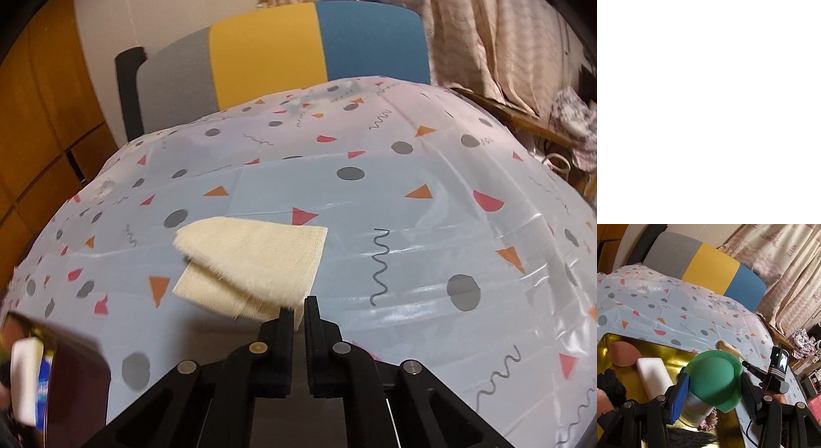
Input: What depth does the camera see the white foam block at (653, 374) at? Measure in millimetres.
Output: 196 millimeters
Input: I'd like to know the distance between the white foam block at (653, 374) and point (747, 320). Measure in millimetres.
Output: 667 millimeters
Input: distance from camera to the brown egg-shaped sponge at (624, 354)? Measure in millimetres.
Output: 174 millimeters
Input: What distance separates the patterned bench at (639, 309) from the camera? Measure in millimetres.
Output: 340 millimeters
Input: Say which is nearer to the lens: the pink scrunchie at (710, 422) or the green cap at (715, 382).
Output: The green cap
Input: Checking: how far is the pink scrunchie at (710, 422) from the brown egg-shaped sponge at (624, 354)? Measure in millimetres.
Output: 205 millimeters
